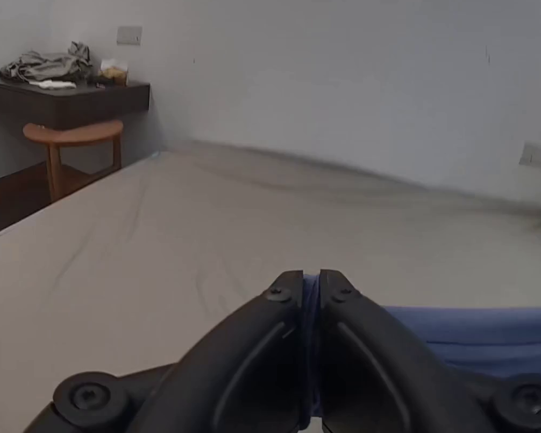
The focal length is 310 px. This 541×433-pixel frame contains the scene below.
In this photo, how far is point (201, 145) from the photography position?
56.06 inches

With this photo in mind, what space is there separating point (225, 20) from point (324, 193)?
3.003 ft

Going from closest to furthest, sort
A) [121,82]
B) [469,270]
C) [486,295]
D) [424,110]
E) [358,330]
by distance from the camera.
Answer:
[358,330]
[486,295]
[469,270]
[424,110]
[121,82]

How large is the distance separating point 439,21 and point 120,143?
4.990 feet

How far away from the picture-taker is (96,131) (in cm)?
107.6

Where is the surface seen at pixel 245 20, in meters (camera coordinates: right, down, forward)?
(-0.138, -0.868, 1.181)

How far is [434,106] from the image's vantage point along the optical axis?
3.753 feet

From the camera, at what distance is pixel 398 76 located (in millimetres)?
1130

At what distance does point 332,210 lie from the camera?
1.010m

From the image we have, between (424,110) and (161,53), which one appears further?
(161,53)

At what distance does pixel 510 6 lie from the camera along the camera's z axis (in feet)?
2.716

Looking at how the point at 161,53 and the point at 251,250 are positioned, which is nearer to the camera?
the point at 251,250

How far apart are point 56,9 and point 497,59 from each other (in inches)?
101.19

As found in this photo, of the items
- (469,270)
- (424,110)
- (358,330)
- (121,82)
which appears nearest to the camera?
(358,330)

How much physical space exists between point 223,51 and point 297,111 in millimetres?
453

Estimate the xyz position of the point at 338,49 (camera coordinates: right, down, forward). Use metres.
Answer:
(0.284, -0.708, 1.143)

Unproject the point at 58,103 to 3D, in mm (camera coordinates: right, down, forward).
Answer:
(-839, -372, 956)

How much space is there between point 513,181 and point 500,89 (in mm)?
474

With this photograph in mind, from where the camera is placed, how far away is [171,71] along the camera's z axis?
4.521ft

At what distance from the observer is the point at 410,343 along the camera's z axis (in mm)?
69

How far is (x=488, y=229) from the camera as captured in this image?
3.159ft

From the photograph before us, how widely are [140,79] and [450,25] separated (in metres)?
1.567

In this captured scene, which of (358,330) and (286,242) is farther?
(286,242)
